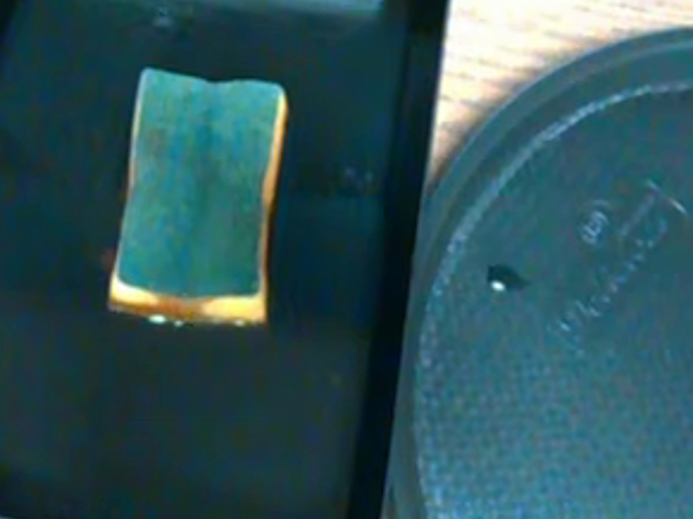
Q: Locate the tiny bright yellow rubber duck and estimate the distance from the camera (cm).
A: not found
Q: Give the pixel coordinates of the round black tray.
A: x=651, y=439
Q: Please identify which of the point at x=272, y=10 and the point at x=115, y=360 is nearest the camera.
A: the point at x=115, y=360
